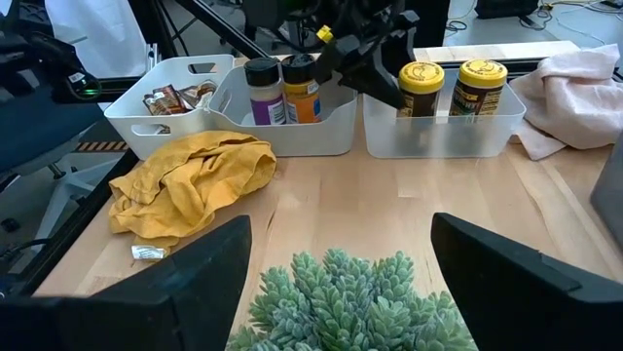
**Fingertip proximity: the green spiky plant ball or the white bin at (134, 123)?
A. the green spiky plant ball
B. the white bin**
A

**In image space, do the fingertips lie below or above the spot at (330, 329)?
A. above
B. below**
A

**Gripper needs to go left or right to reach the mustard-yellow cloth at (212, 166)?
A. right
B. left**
B

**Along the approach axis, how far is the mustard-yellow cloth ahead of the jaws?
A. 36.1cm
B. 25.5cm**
B

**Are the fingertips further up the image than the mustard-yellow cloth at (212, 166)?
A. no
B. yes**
A

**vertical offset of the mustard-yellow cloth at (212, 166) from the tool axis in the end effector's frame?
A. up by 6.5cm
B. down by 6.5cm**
B

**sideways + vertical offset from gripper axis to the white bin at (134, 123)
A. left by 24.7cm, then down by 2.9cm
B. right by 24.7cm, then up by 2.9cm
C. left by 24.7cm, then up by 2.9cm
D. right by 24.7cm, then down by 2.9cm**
A

